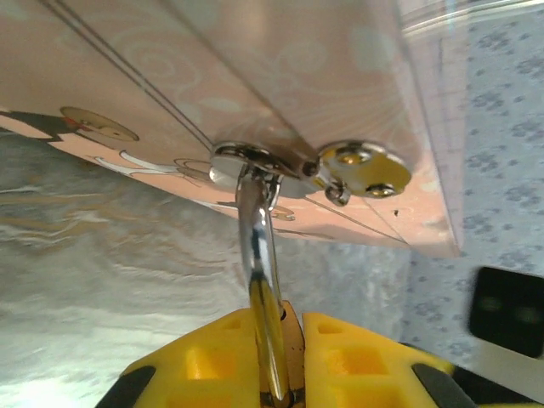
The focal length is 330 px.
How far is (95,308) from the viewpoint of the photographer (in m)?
0.106

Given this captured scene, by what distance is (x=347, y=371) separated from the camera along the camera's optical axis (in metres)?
0.066

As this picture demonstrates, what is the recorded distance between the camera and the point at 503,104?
0.605 m

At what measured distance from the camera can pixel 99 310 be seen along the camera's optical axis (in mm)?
107

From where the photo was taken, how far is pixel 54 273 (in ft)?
0.311

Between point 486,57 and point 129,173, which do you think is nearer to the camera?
point 129,173

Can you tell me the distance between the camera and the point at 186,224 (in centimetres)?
13.6

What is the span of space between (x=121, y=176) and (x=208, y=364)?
0.069 m

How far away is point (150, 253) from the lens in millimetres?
122

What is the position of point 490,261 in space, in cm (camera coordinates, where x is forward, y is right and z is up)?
(58.1, 37.8, -10.0)

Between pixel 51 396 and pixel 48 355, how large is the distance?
0.042 feet

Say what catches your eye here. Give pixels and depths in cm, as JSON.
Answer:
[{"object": "round brass plate", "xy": [365, 166], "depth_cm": 5.9}, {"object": "clasp", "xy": [255, 161], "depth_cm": 6.2}]

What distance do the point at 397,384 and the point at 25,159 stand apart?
101 millimetres

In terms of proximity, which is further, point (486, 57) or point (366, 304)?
point (486, 57)

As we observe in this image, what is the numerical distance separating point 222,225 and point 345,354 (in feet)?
0.321

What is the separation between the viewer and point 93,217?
0.339 feet

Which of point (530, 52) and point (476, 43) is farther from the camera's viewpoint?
point (476, 43)

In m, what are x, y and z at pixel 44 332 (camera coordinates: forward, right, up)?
(0.094, -0.066, -0.036)
